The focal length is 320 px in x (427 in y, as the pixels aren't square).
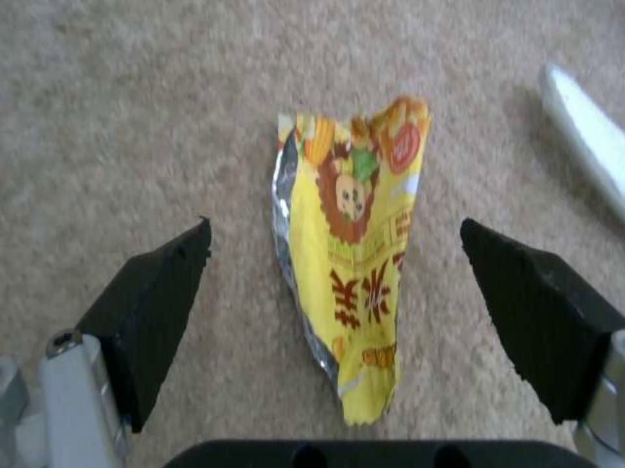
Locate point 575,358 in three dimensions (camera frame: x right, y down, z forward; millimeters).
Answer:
(64, 23, 76)

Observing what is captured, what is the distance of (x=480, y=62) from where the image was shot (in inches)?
10.35

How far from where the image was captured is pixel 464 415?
163 millimetres

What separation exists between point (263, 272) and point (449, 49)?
208 millimetres

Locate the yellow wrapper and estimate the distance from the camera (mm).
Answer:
[351, 260], 157 mm

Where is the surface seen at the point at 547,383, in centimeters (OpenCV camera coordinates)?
(6.4, 3.1, 8.5)

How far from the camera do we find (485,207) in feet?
0.67

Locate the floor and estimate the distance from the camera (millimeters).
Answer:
[130,97], 187 millimeters

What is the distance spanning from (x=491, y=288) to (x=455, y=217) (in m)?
0.09

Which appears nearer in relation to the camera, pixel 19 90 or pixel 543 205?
pixel 19 90

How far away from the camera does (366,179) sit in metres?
0.16

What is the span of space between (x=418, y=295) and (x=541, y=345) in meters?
0.09

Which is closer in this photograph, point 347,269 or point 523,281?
point 523,281

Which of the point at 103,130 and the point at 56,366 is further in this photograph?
the point at 103,130

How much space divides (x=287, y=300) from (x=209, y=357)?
44 millimetres

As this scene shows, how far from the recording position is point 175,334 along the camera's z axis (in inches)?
3.87

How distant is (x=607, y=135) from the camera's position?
0.706 ft

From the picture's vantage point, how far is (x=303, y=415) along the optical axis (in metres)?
0.15

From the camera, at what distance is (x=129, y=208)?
168mm
